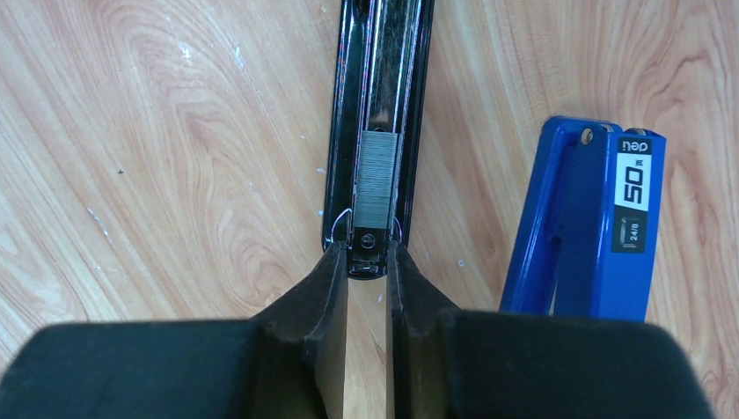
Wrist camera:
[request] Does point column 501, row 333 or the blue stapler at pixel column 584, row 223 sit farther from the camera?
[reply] the blue stapler at pixel column 584, row 223
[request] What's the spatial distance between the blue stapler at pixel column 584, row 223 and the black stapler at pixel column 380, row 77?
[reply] 9.0 centimeters
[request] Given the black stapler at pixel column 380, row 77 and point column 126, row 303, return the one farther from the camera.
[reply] point column 126, row 303
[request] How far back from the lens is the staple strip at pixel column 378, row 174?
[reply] 13.2 centimeters
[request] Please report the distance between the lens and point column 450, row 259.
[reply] 17.2 centimeters
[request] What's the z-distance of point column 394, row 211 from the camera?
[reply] 13.7 centimeters
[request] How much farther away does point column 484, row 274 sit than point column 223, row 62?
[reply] 3.7 centimeters
